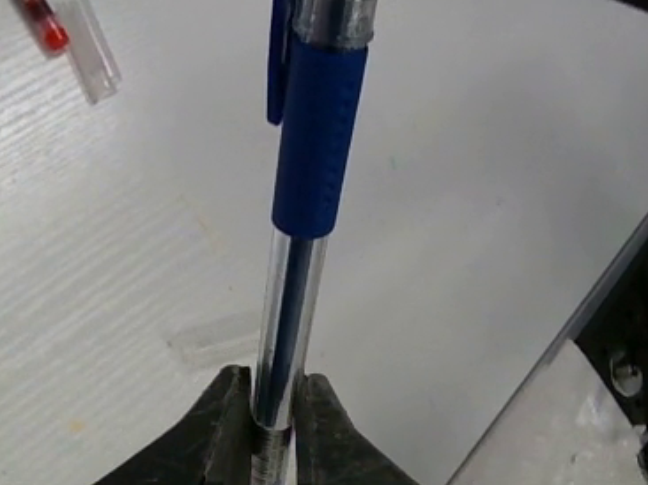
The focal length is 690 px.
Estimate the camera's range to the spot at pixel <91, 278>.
10.9 in

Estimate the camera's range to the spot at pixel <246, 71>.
13.7 in

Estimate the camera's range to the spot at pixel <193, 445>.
3.8 in

